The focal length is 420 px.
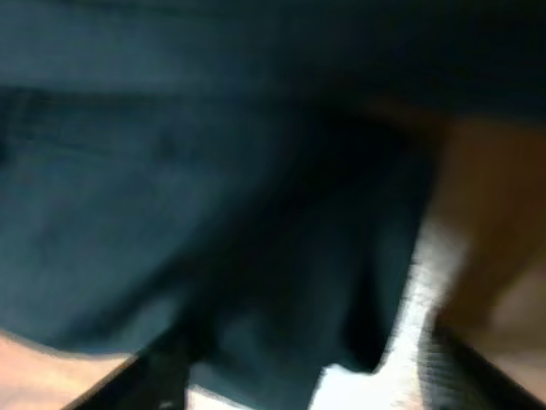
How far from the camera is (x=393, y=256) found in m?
0.088

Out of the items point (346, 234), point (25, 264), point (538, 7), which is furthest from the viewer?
point (25, 264)

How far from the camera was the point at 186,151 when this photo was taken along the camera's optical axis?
3.93 inches

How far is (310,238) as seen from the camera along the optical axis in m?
0.094

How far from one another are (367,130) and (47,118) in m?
0.083

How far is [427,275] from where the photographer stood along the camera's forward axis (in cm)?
8.8

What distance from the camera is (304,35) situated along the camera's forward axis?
81 mm

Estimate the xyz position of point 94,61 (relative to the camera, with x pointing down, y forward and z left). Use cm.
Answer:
(-3.4, 10.1, 4.2)

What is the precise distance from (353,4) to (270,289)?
0.065 m

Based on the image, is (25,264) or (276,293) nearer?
(276,293)

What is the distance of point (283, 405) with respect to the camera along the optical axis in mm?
113

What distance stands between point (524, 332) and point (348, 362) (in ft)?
0.131

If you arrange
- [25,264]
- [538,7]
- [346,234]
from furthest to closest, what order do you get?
1. [25,264]
2. [346,234]
3. [538,7]

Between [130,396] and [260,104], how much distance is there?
0.194ft

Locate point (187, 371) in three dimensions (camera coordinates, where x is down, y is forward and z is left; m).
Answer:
(0.036, 0.093, 0.018)

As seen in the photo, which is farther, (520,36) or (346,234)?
(346,234)

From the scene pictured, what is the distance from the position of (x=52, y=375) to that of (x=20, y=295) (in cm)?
3.3

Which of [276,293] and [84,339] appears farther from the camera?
[84,339]

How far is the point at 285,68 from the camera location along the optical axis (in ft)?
0.280

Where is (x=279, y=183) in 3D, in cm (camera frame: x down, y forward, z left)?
(-0.5, 9.3, -0.2)

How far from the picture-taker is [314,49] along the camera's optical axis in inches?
3.23

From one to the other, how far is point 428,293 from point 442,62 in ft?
0.158

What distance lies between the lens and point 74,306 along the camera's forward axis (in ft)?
0.436
